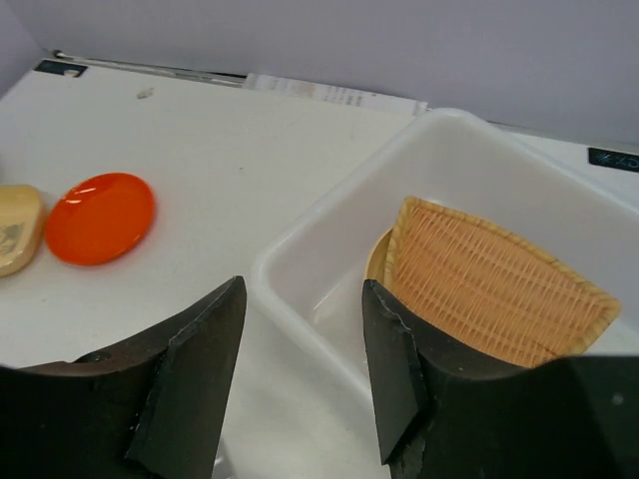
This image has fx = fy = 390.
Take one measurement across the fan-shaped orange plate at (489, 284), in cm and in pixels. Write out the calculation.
True size ≈ 20.9 cm
Opposite edges: (391, 234), (591, 343)
Apparent size = √((591 - 391)² + (343 - 234)²) = 228 px
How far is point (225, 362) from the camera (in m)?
0.117
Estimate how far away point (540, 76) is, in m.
0.544
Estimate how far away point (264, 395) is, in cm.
41.6
